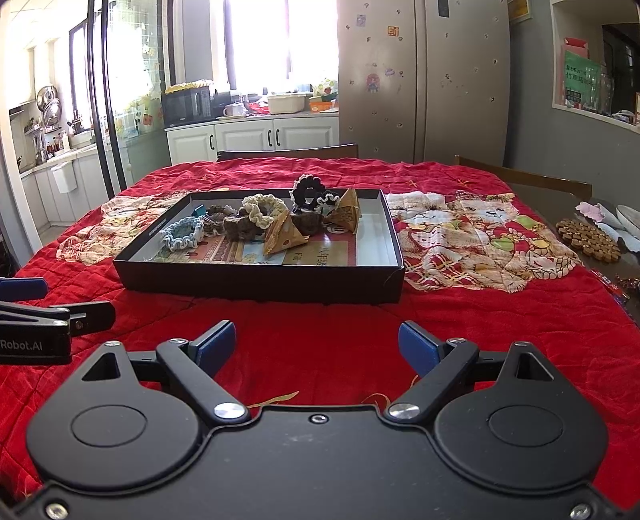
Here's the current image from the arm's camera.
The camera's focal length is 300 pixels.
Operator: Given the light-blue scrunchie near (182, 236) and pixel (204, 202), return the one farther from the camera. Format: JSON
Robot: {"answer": "pixel (204, 202)"}
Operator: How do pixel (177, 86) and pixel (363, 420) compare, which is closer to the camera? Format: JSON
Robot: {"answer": "pixel (363, 420)"}
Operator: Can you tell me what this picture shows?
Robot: A black robot gripper faces a table with a red patterned cloth and a shallow tray of scrunchies and hair accessories, with a kitchen area in the background.
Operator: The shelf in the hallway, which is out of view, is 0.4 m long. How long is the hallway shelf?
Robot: The hallway shelf is 0.4 m long.
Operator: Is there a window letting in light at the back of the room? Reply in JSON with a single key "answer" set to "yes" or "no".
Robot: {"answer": "yes"}
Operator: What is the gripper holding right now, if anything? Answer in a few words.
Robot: Nothing, it's empty.
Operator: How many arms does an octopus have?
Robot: An octopus has eight arms.
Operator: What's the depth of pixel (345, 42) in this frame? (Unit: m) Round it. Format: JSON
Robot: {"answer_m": 1.21}
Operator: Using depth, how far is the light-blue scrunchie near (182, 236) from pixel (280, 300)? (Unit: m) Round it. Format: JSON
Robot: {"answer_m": 0.19}
